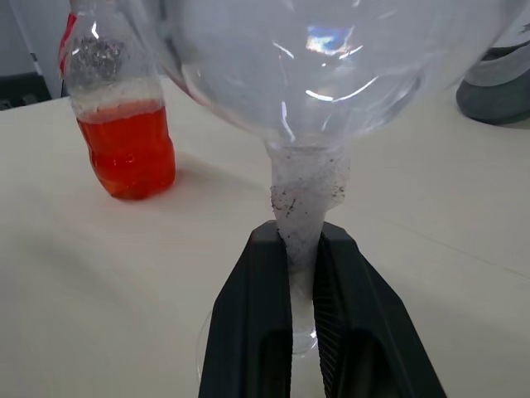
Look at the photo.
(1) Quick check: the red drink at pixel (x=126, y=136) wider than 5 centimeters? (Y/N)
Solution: Y
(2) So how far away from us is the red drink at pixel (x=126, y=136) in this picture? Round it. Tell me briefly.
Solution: It's about 24 centimeters away.
